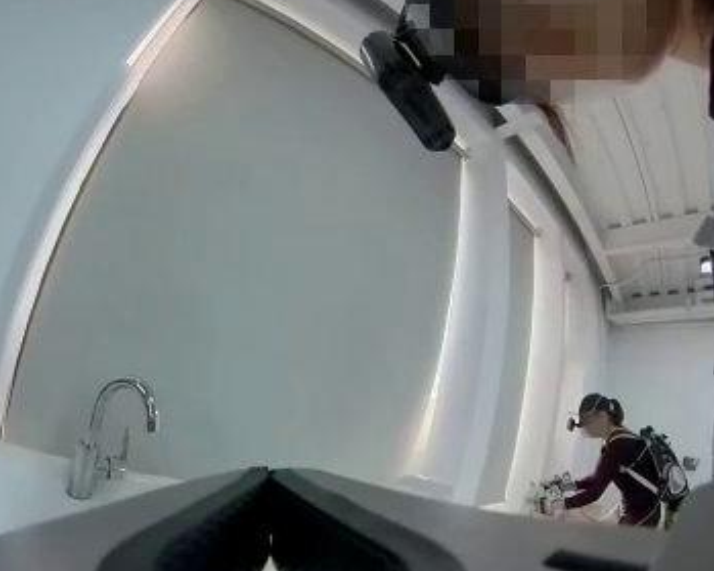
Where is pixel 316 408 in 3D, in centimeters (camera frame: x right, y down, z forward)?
(-12.3, 40.5, 96.8)

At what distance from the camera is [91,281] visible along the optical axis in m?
0.580

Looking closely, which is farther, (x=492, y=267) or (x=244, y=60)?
(x=492, y=267)

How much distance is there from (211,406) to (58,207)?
672 mm

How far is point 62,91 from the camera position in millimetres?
459

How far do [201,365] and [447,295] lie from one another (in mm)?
1177

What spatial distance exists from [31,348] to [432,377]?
147.8 centimetres

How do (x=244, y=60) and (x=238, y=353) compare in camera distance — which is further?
(x=244, y=60)

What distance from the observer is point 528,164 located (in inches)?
82.36

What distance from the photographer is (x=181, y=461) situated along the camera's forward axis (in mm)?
652

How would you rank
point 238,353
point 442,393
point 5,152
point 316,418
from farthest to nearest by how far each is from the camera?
1. point 442,393
2. point 316,418
3. point 238,353
4. point 5,152

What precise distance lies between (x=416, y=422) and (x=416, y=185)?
3.523 ft

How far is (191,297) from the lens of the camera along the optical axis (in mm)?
749

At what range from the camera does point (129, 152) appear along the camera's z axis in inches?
27.18

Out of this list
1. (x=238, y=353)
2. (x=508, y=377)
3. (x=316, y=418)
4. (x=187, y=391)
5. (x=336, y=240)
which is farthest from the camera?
(x=508, y=377)

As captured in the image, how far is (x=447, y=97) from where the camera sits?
1546 millimetres

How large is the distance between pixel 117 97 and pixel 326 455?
1317 mm

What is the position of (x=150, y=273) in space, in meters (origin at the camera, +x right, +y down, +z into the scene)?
(-0.528, -0.044, 0.685)

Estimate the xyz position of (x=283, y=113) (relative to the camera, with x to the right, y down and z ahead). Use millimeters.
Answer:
(-238, -636, 1056)

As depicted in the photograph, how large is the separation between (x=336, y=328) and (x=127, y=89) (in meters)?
1.034

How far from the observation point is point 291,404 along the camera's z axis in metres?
0.907

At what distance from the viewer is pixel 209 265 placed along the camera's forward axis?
0.798 m
